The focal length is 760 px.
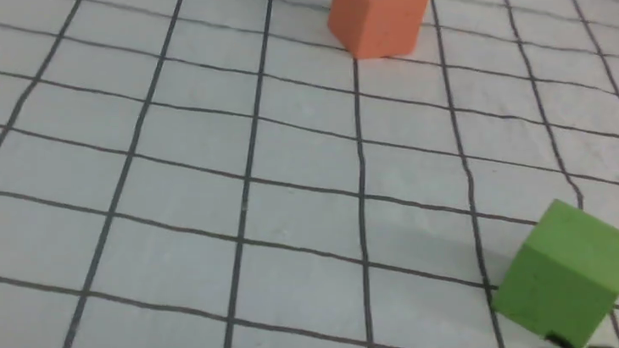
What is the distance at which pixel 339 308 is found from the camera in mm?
273

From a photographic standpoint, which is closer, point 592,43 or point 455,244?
point 455,244

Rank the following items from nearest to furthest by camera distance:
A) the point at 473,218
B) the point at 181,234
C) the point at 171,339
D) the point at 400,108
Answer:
the point at 171,339, the point at 181,234, the point at 473,218, the point at 400,108

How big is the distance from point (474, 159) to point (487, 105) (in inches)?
2.05

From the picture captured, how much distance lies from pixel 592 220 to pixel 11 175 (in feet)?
0.718

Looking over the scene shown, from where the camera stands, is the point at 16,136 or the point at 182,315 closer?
the point at 182,315

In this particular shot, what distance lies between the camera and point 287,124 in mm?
356

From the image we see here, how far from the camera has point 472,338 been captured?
274 mm

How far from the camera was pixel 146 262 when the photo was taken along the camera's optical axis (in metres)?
0.271

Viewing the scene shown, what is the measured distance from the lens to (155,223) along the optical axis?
28.9 centimetres

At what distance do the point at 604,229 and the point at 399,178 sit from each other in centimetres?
9.1

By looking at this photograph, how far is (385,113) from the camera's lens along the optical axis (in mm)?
379

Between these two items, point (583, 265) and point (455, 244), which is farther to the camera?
point (455, 244)

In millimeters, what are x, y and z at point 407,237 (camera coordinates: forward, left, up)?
(311, -40, -26)

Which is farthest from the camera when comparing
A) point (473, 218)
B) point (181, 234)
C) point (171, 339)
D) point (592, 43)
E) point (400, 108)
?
point (592, 43)

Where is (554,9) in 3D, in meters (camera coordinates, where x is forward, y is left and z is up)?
(0.513, -0.158, 0.106)

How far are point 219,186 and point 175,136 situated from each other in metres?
0.037

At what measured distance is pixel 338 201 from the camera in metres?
0.319

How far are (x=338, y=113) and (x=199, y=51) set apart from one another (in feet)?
0.263

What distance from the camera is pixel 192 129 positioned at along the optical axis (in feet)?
1.115

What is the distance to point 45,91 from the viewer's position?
1.119ft

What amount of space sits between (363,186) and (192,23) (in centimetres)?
14.6

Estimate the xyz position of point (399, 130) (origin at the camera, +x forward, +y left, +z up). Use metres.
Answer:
(0.370, -0.043, 0.021)
